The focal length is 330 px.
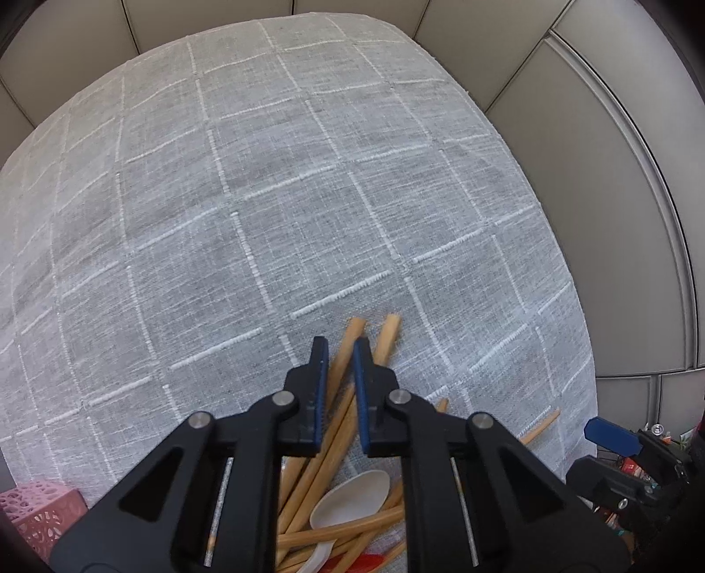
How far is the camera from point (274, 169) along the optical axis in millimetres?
148

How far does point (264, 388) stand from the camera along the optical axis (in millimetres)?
121

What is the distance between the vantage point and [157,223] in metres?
0.132

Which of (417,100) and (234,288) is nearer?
(234,288)

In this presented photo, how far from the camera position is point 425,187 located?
0.158 meters

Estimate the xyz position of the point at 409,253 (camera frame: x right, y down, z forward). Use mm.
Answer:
(40, -13, 146)

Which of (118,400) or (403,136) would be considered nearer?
(118,400)

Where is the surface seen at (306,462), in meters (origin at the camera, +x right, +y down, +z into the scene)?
(-0.014, 0.089, 0.109)

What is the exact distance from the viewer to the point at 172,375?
0.115 m

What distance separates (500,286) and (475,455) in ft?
0.424

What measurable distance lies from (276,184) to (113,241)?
109 millimetres

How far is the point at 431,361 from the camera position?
133 mm

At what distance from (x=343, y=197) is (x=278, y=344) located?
0.086 m

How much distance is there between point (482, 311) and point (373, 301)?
68 millimetres

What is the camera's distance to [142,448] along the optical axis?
0.330ft

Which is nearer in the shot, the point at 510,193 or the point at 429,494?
the point at 429,494

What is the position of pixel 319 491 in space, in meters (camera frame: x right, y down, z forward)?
(-0.008, 0.103, 0.102)

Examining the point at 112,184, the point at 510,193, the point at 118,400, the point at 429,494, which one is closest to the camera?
the point at 429,494

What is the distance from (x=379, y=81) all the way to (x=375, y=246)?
0.145 metres

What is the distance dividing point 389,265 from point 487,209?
0.086 m

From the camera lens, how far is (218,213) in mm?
138

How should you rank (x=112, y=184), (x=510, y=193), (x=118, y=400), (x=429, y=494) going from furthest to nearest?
(x=510, y=193) > (x=112, y=184) > (x=118, y=400) > (x=429, y=494)

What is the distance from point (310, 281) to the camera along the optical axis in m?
0.136
